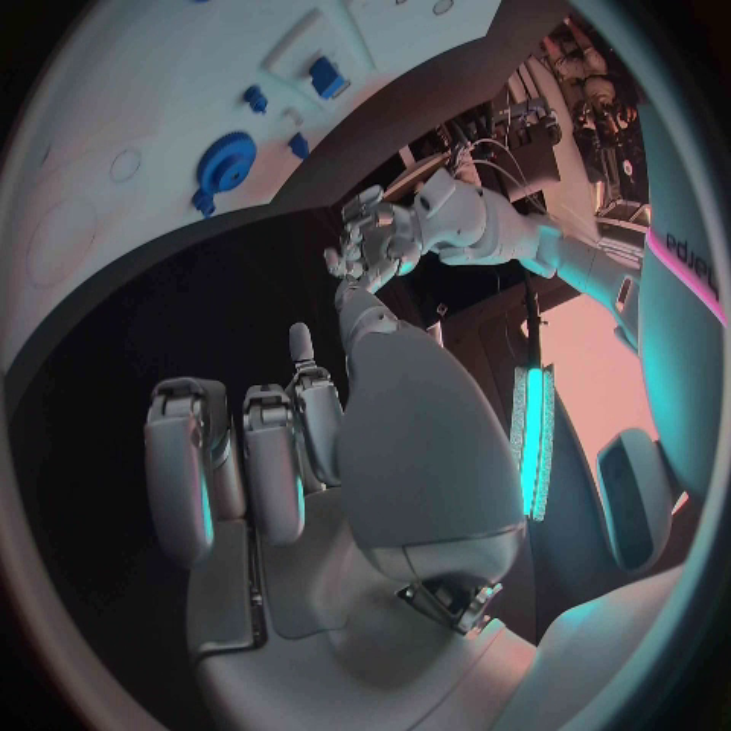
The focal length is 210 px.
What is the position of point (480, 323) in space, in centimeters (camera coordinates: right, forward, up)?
(189.3, 287.2, 52.0)

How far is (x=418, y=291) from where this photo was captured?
3.483 m

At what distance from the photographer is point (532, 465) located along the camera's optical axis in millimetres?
430

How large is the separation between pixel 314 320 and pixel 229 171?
0.811 metres

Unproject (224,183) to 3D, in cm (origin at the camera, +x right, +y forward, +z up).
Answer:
(-13.0, 14.5, 14.1)

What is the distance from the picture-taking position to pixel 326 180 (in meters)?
0.414

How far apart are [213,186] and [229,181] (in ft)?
0.052

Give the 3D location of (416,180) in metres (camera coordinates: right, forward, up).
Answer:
(0.498, 1.482, 1.287)

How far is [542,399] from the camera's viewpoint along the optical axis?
47.4cm

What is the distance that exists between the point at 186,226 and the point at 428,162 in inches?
63.07

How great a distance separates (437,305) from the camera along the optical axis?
139.74 inches

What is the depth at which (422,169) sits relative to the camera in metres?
1.247

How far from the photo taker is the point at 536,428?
18.08 inches

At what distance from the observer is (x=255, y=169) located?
0.193 meters

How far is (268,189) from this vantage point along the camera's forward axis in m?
0.263

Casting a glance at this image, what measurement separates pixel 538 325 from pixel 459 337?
8.854 ft

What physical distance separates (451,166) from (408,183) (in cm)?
41.5
